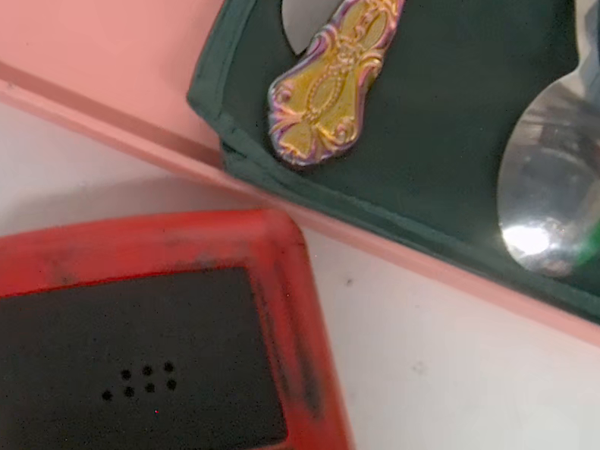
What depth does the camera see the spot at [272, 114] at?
0.143 m

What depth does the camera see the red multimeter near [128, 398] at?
0.082 m

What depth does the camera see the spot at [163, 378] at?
0.085 m

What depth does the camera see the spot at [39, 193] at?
0.123 m

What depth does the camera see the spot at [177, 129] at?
0.138 m

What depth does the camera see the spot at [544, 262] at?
0.158 m

